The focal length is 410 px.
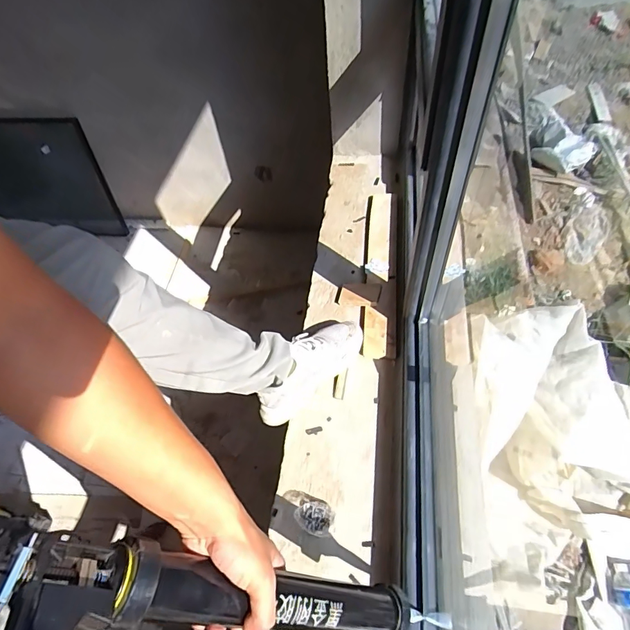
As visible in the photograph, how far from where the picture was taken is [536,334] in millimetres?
1288

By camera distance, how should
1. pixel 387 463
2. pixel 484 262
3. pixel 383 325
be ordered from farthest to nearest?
pixel 484 262
pixel 383 325
pixel 387 463

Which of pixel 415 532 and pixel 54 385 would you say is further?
pixel 415 532

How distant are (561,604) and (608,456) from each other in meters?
0.50

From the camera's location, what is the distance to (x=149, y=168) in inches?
83.51

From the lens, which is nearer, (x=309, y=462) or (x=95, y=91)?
(x=309, y=462)

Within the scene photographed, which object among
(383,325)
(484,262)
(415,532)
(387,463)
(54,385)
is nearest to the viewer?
(54,385)

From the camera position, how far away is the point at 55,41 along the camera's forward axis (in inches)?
64.73

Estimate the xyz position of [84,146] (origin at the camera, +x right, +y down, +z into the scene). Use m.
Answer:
(-1.131, -0.829, 2.012)

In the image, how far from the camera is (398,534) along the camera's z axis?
0.69m

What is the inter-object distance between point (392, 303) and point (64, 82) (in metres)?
1.80

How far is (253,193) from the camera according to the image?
2082 mm

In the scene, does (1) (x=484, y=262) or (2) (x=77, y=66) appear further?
(1) (x=484, y=262)

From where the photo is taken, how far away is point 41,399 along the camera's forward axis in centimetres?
29.5

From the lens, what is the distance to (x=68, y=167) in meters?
2.06

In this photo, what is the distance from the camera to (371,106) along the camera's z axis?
4.102 ft

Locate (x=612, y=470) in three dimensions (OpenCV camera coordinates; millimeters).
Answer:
(754, 394, 1037)

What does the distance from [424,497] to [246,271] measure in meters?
1.69

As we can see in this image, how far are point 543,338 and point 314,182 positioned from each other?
1.10 metres

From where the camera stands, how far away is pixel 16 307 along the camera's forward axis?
0.898 ft

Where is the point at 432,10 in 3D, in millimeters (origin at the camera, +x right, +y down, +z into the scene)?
(257, -667, 897)

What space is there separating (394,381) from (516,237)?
649 millimetres

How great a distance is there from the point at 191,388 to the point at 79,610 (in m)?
0.37
